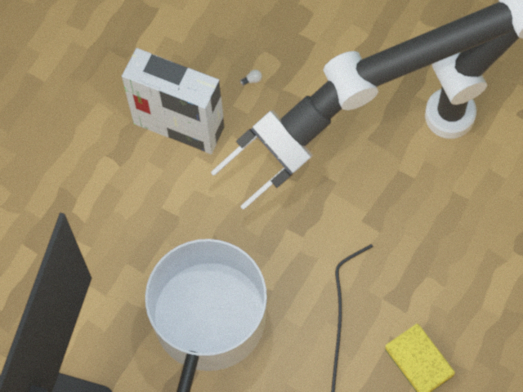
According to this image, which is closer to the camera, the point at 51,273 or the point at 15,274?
the point at 51,273

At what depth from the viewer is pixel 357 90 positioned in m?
2.48

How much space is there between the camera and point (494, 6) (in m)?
2.41

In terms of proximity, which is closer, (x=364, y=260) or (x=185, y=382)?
(x=185, y=382)

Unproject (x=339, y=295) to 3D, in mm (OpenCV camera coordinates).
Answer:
(134, 171, 2591)

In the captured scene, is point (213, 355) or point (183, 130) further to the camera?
point (183, 130)

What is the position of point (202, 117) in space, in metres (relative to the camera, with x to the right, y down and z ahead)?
(-0.100, -0.134, 2.547)

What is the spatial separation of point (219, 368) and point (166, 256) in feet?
0.71

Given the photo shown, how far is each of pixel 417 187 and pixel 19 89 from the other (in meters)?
0.75

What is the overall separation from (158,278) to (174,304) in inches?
2.86

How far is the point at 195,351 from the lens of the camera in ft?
8.41

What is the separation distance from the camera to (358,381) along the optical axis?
8.346 ft

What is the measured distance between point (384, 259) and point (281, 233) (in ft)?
0.61

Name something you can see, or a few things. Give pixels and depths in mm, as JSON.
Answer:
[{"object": "box", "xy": [174, 100], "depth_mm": 2532}]

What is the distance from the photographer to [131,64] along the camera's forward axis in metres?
2.54

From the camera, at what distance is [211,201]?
8.742ft

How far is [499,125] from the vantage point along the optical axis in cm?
270.4

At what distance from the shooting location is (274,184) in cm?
254.8
